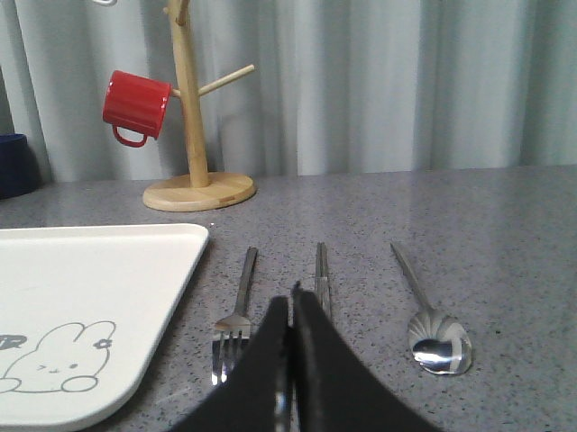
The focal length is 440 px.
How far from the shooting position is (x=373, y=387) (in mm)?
72

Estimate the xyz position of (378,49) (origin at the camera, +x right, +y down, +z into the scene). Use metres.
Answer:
(0.130, -0.219, 0.628)

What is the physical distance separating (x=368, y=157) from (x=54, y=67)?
48.2 centimetres

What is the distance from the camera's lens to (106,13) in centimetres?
62.5

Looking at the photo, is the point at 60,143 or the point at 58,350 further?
the point at 60,143

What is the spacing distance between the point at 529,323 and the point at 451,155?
1.366 ft

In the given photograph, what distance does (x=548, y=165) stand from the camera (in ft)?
2.20

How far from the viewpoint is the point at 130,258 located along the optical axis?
1.376 feet

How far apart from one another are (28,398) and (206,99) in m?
0.48

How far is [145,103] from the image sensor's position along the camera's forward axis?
52.1 centimetres

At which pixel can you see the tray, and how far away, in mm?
(135, 270), 397 mm

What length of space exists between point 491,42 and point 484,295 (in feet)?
1.40

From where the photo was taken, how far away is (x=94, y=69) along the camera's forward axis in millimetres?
666

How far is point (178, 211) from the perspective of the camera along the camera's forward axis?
542 millimetres

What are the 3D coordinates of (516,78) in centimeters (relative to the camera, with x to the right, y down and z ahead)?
(32.3, -17.8, 62.8)

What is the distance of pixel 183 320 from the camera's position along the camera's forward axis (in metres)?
0.32

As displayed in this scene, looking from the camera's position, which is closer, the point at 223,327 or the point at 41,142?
the point at 223,327

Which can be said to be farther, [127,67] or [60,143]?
[60,143]
